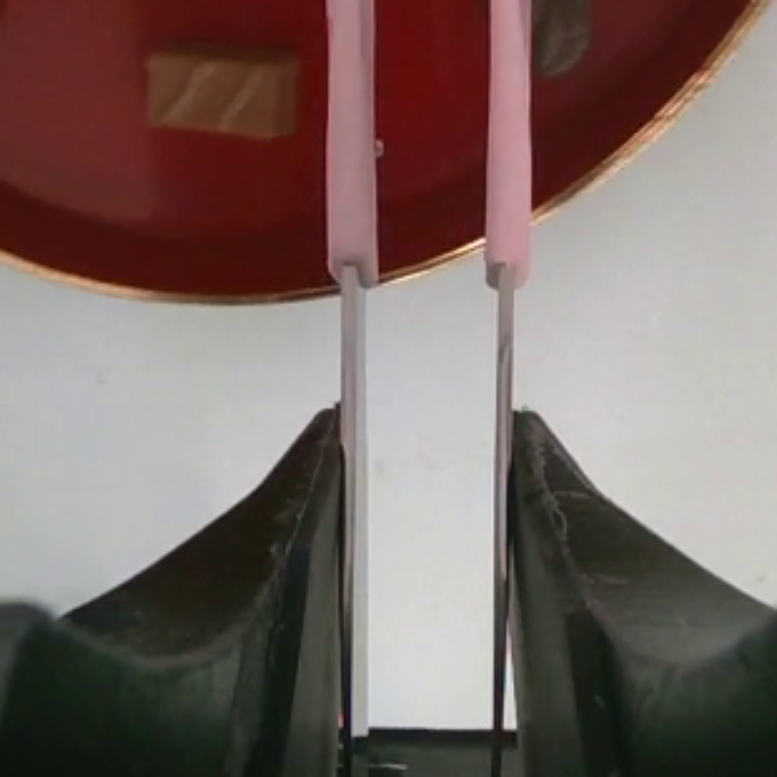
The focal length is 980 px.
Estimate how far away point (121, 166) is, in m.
0.26
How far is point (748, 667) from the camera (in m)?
0.04
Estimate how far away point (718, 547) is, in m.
0.29
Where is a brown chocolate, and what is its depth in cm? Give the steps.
Location: (209, 88)
Edges: (149, 85), (294, 96)
Size in the image = √((294 - 149)² + (96 - 85)²) = 145 px
Physical size ≈ 3.5 cm
Distance = focal length × physical size / size in the image = 980 × 3.5 / 145 = 23.7 cm
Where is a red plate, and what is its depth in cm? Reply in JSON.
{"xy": [8, 134], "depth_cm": 26.2}
